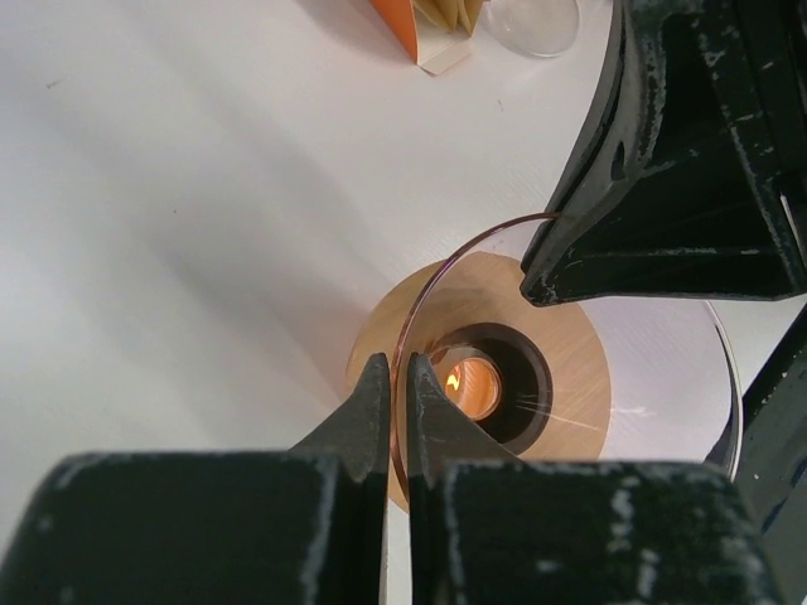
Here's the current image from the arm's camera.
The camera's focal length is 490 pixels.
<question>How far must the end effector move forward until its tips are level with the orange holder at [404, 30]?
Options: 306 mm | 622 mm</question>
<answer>306 mm</answer>
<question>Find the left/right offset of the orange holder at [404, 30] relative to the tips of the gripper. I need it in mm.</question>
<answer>Left: 2 mm.</answer>
